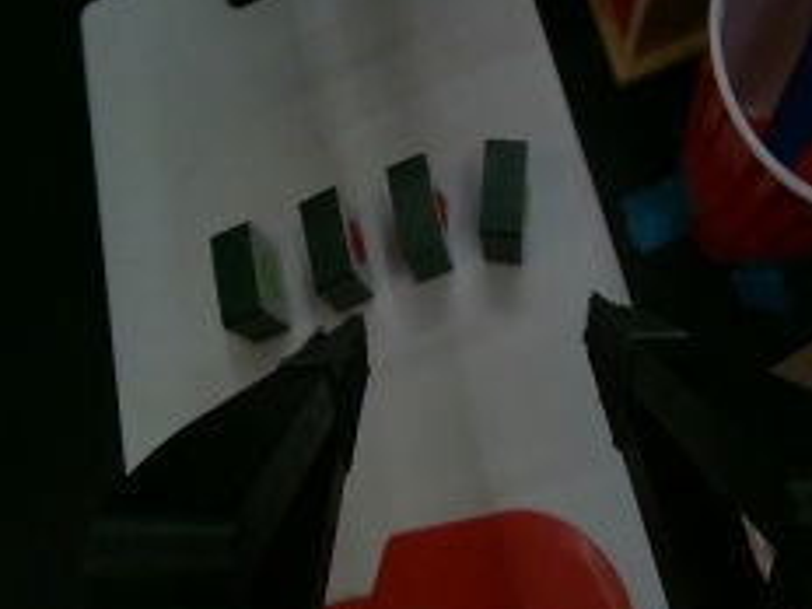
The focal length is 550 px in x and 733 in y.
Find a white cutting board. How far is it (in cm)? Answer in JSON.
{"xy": [208, 117], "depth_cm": 34.2}
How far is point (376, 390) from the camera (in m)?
0.285
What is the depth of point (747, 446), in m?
0.079
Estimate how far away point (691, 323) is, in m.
0.274
